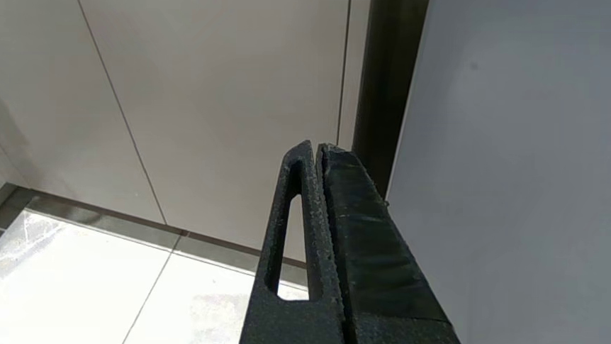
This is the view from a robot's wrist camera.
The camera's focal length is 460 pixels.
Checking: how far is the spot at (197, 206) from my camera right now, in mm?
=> That's 820 mm.
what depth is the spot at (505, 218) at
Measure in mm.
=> I'd say 504 mm.
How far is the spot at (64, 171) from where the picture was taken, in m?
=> I'd say 0.858 m.
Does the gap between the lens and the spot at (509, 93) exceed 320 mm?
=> yes
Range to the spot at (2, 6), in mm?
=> Roughly 564 mm from the viewpoint.
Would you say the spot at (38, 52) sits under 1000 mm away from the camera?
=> yes
